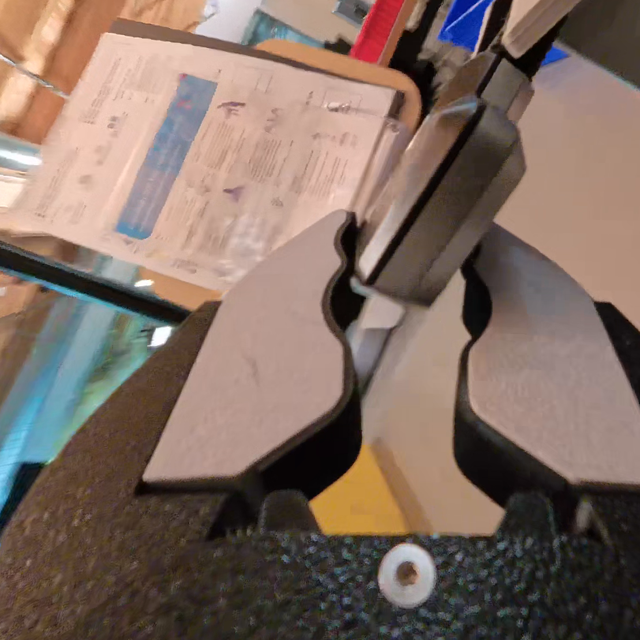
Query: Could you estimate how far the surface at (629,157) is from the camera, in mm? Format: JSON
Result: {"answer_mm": 249}
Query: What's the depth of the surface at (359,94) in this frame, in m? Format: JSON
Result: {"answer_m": 0.514}
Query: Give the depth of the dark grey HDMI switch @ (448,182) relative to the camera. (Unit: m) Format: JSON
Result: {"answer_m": 0.077}
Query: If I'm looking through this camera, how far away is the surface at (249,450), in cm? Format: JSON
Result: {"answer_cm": 7.2}
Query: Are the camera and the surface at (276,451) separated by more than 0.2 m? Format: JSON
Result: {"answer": false}
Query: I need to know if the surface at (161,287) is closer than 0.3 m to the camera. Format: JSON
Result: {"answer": false}
